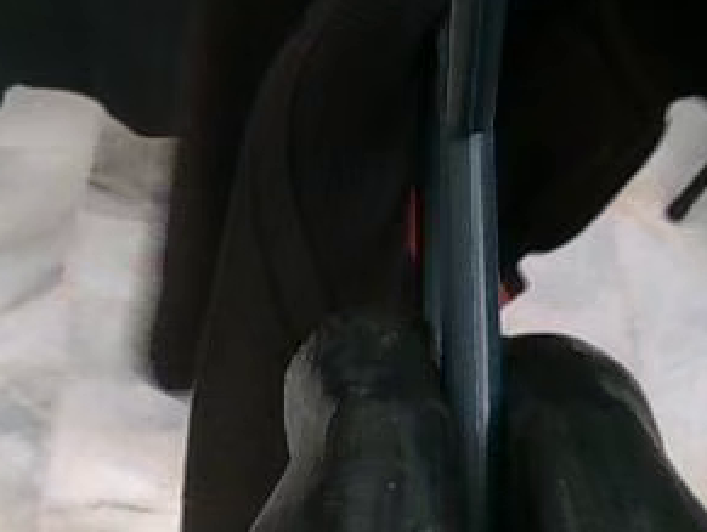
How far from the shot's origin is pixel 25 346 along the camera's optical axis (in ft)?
3.247

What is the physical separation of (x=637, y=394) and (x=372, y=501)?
2.7cm

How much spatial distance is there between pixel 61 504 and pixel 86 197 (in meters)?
0.374

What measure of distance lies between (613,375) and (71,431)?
0.919 m

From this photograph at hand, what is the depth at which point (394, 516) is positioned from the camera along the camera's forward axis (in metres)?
0.063

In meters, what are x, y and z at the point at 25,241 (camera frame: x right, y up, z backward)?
(-0.357, 0.025, -1.076)

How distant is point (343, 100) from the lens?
0.356ft

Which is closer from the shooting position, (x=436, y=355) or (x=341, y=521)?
(x=341, y=521)

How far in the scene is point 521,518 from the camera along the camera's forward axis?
0.221ft

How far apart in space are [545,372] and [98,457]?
90.0 cm

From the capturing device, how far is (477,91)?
85 millimetres

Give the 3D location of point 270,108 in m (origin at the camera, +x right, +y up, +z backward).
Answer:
(-0.010, 0.019, -0.121)

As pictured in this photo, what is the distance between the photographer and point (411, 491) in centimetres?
6.5

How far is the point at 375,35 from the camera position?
10.0cm

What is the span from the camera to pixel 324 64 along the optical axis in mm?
109

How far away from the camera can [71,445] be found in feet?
3.051

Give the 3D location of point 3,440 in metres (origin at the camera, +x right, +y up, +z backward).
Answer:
(-0.327, -0.165, -0.924)

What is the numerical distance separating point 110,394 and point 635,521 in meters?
0.945
